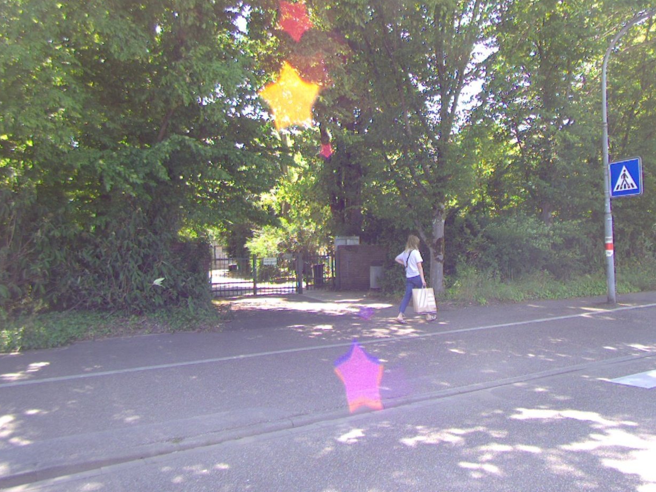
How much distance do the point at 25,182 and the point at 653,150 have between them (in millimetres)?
19875

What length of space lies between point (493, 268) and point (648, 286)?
505 centimetres

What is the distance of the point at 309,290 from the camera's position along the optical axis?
18289 mm

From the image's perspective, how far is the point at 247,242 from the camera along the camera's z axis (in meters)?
30.3

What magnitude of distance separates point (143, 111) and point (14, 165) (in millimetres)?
2465

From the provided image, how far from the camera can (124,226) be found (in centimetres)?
914

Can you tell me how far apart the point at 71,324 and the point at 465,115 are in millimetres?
8562

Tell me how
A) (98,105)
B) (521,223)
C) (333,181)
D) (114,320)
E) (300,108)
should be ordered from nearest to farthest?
(114,320)
(300,108)
(98,105)
(521,223)
(333,181)

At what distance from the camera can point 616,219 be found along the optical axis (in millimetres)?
14912

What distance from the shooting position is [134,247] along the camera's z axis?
9593 mm

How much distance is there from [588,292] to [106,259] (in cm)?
1129

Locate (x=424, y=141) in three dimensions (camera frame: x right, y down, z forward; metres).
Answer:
(2.29, -2.39, 12.27)

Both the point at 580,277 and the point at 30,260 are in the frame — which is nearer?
the point at 30,260

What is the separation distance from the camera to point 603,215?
684 inches

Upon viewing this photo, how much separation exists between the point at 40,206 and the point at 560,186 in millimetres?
12846

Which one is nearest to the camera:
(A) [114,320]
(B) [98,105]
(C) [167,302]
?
(A) [114,320]

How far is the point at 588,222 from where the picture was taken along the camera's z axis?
1608 centimetres

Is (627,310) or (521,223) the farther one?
(521,223)

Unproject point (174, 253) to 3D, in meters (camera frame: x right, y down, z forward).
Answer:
(-3.49, 0.15, 12.05)

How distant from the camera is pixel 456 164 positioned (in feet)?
39.4

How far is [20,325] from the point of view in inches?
303

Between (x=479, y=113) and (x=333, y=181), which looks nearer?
(x=479, y=113)

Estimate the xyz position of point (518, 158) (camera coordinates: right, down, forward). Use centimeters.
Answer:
(552, -243, 1488)
